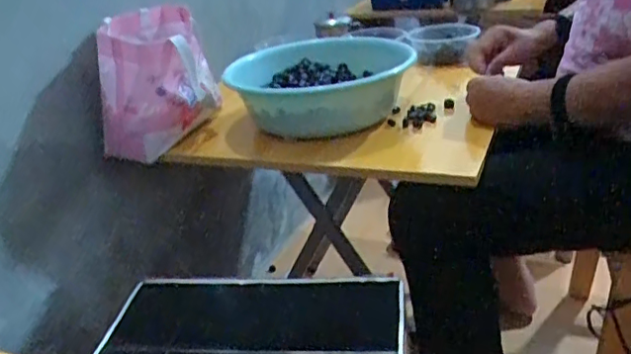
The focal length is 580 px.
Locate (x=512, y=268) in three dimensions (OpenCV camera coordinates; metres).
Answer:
(0.372, 0.172, 1.096)

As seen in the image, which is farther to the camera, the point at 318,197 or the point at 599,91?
the point at 318,197

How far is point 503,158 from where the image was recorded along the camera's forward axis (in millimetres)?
796

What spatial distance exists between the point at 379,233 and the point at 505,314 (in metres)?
0.44

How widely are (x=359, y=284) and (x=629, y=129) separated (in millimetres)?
392

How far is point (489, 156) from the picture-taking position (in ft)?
2.60

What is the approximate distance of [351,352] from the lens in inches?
34.64

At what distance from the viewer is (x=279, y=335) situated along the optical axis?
2.896 ft

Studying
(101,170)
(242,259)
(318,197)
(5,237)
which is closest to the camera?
(5,237)

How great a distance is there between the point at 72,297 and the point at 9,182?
0.20 meters

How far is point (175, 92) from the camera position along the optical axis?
2.975ft

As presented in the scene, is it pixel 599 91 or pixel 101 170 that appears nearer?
pixel 599 91

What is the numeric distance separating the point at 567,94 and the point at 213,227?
0.87 meters

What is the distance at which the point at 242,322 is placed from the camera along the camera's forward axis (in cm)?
88.1

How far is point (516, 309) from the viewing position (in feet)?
4.03

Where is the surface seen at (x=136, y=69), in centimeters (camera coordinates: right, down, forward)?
(-25.7, -15.4, 83.5)

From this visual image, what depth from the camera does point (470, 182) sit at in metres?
0.75

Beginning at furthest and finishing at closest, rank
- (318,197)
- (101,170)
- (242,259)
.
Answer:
1. (242,259)
2. (318,197)
3. (101,170)

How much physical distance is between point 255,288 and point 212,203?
20.73 inches

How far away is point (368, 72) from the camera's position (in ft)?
3.56

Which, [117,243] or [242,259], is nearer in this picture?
[117,243]

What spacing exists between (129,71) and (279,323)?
0.43 metres

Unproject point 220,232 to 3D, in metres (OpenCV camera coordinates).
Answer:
(-0.224, 0.131, 1.366)
